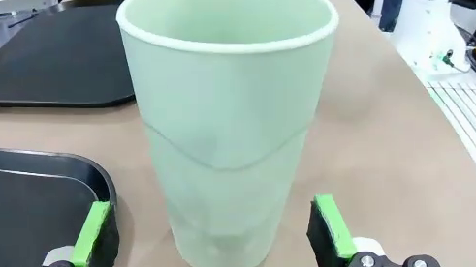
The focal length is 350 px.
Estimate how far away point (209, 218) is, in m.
0.158
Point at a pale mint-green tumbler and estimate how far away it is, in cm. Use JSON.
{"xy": [227, 51], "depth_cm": 9.9}
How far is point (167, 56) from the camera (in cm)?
10.5
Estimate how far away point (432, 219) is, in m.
0.221
